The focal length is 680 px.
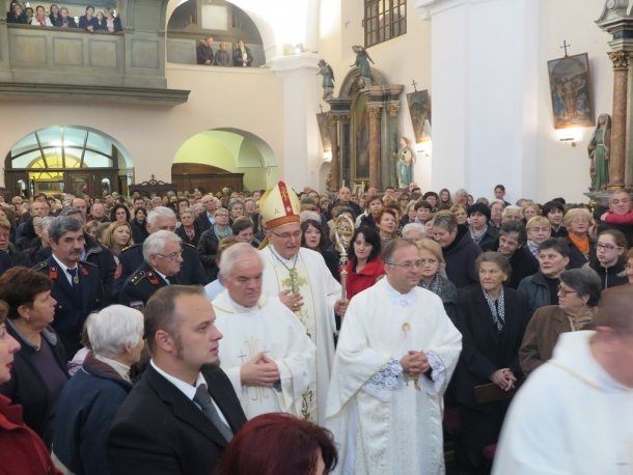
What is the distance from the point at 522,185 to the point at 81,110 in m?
13.5

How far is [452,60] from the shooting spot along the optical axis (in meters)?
14.2

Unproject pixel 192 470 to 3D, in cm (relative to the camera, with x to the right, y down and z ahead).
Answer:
(-41, 77, 224)

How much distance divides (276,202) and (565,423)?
9.89ft

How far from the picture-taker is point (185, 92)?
2081cm

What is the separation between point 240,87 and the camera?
75.2 ft

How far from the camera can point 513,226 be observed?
5.93 m

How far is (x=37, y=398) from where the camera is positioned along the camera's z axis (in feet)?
10.4

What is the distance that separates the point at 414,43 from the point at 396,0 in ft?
5.00

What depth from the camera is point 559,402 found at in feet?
6.66

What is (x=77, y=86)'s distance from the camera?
64.0 feet

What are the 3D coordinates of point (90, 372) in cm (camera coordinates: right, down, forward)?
(-93, 56, 280)

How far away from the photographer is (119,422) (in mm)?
2152

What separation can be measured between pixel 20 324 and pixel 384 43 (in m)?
16.6

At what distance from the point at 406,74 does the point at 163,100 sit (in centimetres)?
766

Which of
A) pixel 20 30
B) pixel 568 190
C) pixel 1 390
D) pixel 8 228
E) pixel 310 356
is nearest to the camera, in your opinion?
pixel 1 390

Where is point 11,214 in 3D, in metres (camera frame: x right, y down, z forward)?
(-3.87, -0.30, 8.65)

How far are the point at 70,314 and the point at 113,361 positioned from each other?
2.07 meters

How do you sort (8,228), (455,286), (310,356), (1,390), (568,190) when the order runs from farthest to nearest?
(568,190) → (8,228) → (455,286) → (310,356) → (1,390)

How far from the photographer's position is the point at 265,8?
22.8 m

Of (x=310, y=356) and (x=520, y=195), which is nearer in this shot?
(x=310, y=356)

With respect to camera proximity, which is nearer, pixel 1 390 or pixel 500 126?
pixel 1 390
